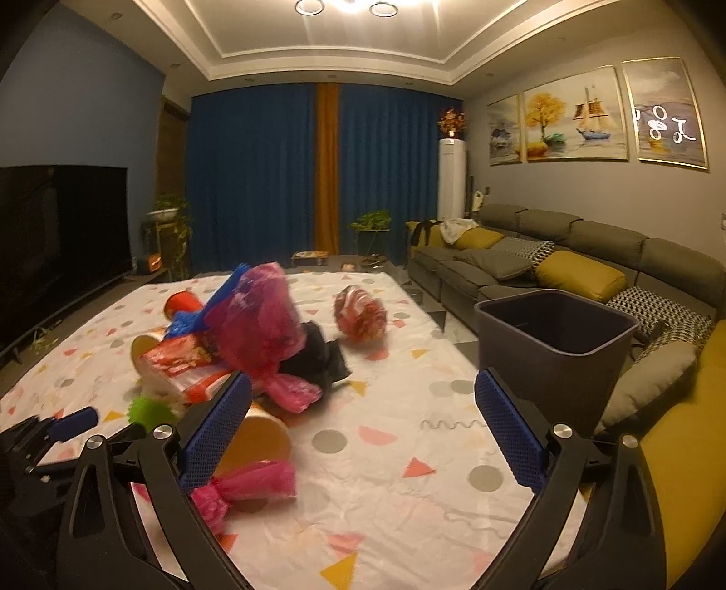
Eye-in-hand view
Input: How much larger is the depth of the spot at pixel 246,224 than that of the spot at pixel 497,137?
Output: 0.64 metres
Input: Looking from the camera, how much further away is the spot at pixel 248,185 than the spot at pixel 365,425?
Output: 2.72 metres
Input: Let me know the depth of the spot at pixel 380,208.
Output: 3.34 metres
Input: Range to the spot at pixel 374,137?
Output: 3.03 metres
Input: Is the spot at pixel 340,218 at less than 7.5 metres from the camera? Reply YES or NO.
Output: YES
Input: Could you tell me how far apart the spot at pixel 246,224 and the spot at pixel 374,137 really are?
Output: 1.89 metres
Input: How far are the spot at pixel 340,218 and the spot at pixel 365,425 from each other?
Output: 3.24 metres
